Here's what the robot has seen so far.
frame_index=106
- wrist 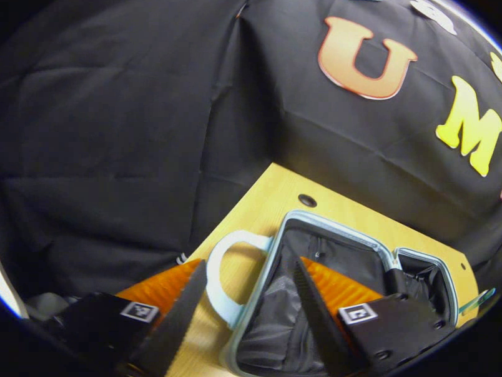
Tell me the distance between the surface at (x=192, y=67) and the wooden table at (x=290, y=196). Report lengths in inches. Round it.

18in

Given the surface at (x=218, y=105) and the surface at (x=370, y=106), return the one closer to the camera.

the surface at (x=370, y=106)

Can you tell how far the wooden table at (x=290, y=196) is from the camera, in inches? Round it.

18in

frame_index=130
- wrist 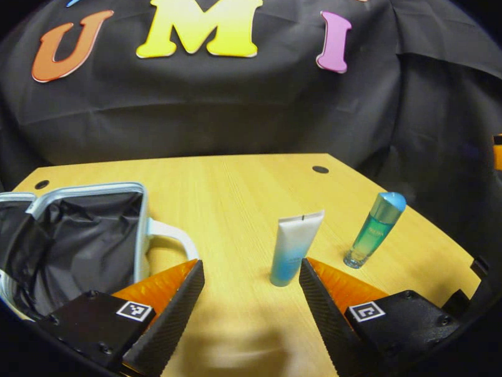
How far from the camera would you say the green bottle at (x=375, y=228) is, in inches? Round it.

8in

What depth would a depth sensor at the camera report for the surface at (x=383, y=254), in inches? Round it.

10in

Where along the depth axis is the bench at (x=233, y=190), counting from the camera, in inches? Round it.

16in

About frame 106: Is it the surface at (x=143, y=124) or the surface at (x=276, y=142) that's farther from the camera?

the surface at (x=276, y=142)

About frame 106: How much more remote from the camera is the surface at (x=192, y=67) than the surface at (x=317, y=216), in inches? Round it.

6in

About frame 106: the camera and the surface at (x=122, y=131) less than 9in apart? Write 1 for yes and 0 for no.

0

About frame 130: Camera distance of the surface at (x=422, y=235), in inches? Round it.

12in

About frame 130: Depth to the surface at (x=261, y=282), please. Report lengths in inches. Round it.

9in

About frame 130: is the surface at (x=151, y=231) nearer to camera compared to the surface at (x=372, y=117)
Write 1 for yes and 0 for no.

1

